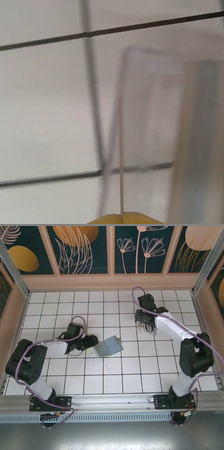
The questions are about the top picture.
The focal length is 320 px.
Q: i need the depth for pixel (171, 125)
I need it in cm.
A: That's 21.5 centimeters.
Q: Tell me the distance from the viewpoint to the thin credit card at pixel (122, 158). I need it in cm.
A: 21.5 centimeters or so.
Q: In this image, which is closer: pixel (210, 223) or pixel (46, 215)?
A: Pixel (210, 223) is closer to the camera.
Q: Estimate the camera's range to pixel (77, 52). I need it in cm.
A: Roughly 23.1 centimeters.
